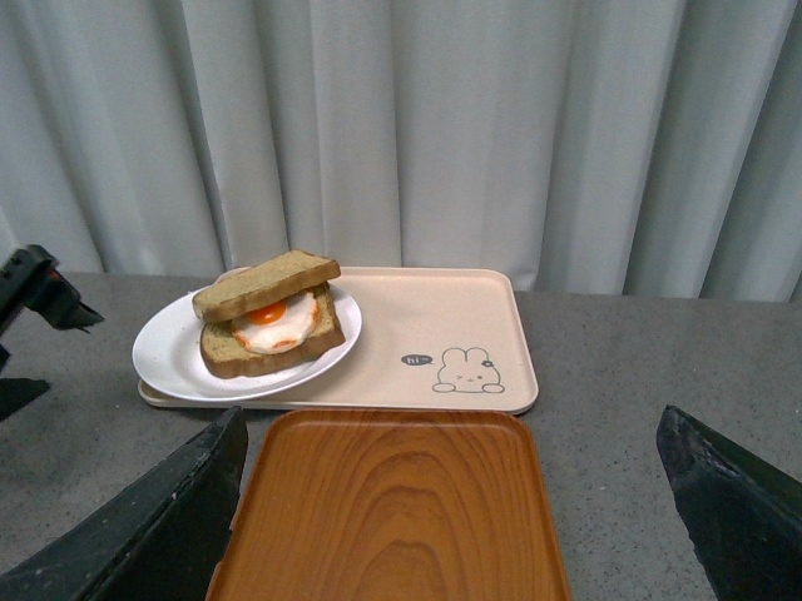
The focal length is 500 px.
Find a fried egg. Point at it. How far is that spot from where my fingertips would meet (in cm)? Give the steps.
Where the fingertips would meet: at (440, 418), depth ≈ 10.0 cm
Fried egg: at (280, 326), depth ≈ 49.7 cm
Ahead = object depth − fingertip depth = 49.7 − 10.0 = 39.7 cm
Right of the fingertips ≈ -12.9 cm
Down from the fingertips ≈ -0.3 cm
Total distance = √(ahead² + right² + down²) = √(39.7² + (-12.9)² + (-0.3)²) = 41.7 cm
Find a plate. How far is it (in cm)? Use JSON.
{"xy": [166, 353], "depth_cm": 49.9}
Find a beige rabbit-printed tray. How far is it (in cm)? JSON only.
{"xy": [441, 344], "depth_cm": 53.9}
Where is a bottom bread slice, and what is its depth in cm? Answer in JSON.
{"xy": [227, 359], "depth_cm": 47.2}
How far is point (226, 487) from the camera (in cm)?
8.8
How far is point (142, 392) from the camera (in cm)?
46.8
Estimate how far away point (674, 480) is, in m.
0.094
